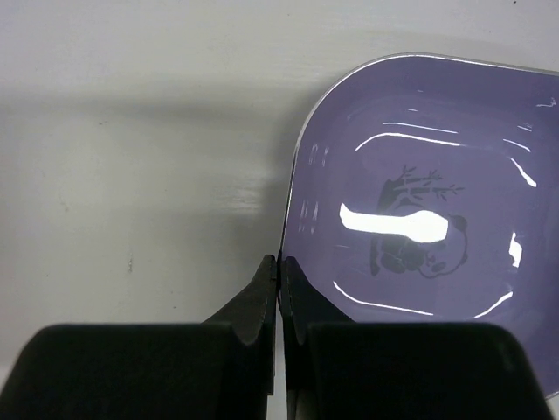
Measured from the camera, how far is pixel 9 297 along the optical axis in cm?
18.3

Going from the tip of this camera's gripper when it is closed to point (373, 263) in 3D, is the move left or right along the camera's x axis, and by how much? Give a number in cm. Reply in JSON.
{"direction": "right", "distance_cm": 4.8}

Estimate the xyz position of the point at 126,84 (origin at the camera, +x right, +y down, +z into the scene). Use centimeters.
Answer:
(-8.1, -6.6, 17.2)

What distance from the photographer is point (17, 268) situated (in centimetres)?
18.1

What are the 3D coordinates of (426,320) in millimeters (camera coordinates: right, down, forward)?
(74, 56, 181)

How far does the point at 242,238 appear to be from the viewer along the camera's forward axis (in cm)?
18.0

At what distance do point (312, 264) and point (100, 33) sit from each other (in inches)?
6.20

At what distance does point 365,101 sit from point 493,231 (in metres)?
0.094

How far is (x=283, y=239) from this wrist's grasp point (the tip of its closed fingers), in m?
0.024

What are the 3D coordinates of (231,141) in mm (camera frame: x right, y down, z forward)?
(-28, -37, 175)

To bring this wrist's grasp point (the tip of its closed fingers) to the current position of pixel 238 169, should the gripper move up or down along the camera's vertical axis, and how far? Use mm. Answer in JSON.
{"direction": "up", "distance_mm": 45}

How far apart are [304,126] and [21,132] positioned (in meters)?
0.145

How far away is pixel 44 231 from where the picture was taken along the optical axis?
0.179 meters

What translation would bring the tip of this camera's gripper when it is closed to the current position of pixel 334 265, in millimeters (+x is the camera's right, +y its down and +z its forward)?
(28, 5, 29)

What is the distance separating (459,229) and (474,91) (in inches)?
2.71

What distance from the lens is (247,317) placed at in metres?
0.083

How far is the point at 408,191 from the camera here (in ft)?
0.573

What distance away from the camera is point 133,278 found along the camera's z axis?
182 mm

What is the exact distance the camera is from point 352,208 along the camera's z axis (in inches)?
6.90

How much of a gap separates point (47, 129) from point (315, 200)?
0.142 m

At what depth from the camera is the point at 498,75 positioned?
16.2cm
